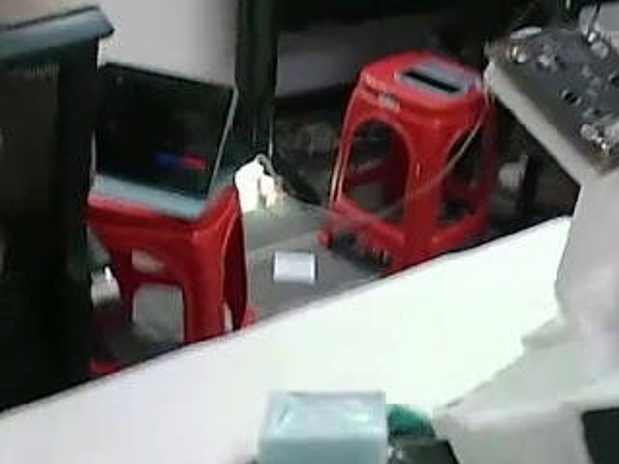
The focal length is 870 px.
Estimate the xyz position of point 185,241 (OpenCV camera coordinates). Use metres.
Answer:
(-0.199, 0.016, 1.415)

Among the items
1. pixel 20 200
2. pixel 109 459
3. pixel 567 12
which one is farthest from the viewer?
pixel 567 12

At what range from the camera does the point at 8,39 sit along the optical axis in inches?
27.32

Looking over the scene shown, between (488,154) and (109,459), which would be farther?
(488,154)

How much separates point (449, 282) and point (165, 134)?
90.2cm

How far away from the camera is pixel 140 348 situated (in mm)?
1569

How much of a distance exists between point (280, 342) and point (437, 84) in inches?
66.15

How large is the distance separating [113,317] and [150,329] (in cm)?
7.7

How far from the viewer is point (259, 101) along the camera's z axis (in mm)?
2729

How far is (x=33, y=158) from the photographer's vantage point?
30.41 inches

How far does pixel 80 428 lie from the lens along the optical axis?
21.57 inches

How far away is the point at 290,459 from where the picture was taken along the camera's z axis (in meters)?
0.111

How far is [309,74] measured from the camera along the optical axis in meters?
2.895

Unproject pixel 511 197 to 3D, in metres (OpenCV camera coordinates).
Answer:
(0.550, -0.095, 2.388)

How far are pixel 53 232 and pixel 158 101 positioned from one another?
0.752m

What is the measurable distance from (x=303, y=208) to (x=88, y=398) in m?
1.898

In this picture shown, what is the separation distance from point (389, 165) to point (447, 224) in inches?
10.71

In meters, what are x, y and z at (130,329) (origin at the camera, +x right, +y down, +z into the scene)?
(-0.328, 0.179, 1.614)

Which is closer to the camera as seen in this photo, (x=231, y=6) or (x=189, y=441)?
(x=189, y=441)

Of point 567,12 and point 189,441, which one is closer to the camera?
point 189,441

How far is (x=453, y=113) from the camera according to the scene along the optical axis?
211.3cm

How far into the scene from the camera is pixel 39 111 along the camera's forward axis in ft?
2.459

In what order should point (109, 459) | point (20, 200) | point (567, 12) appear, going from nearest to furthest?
1. point (109, 459)
2. point (20, 200)
3. point (567, 12)
